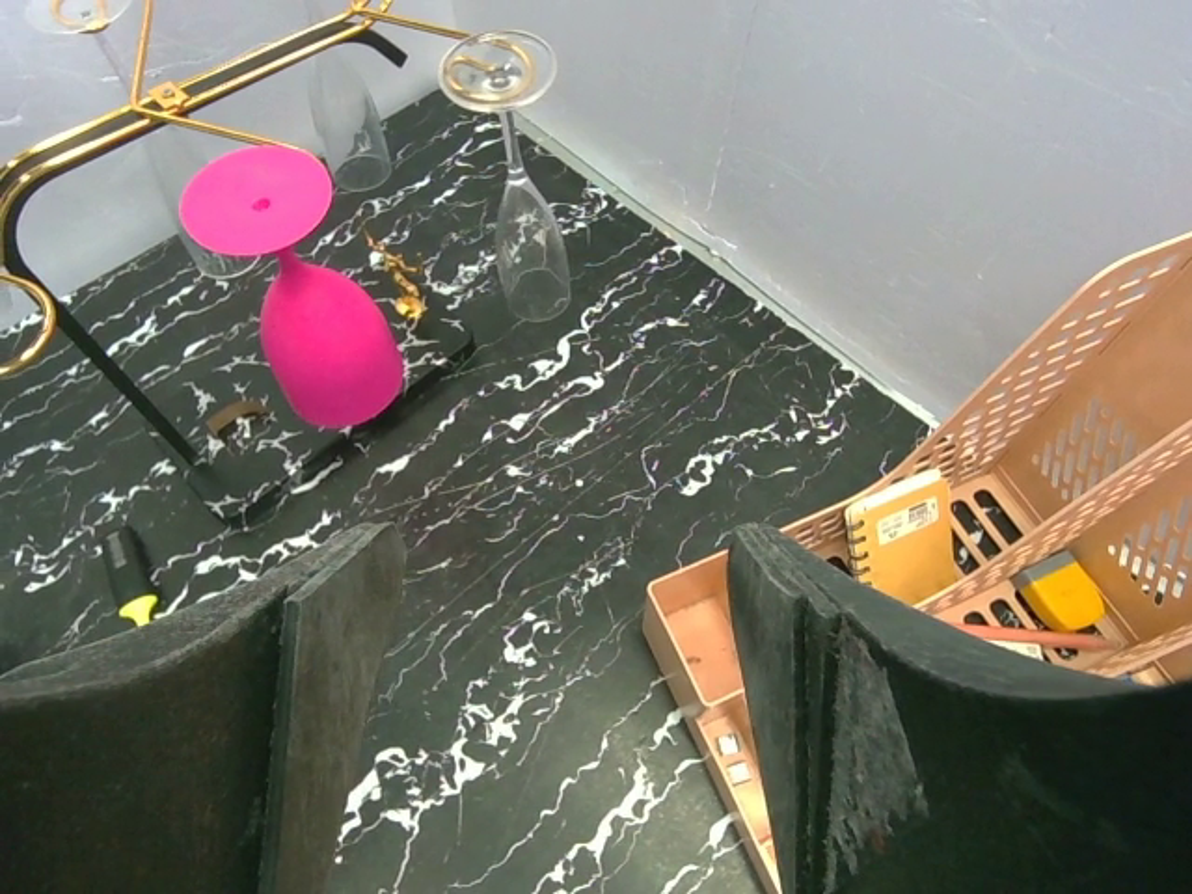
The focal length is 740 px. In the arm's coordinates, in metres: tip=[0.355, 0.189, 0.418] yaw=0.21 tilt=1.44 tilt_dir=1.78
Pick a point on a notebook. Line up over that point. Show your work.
Notebook: at (900, 529)
Going straight down, the gripper lands at: (589, 797)
Offset right in the picture ≈ 0.217 m
Offset up in the picture ≈ 0.156 m
Picture right, in the arm's axes = (cos(yaw), sin(yaw)) = (cos(0.21), sin(0.21)) = (0.978, 0.208)
Picture up, in the arm's axes = (-sin(yaw), cos(yaw)) = (-0.208, 0.978)
Move = offset right × picture right + offset up × picture up = 0.217 × (0.978, 0.208) + 0.156 × (-0.208, 0.978) = (0.180, 0.198) m
Goal = tip + move = (0.355, 0.189) + (0.180, 0.198) = (0.535, 0.387) m
Distance to move = √(0.180² + 0.198²) = 0.268 m
Lined up to begin with (within 0.02 m)? 0.268 ≥ 0.02, so no
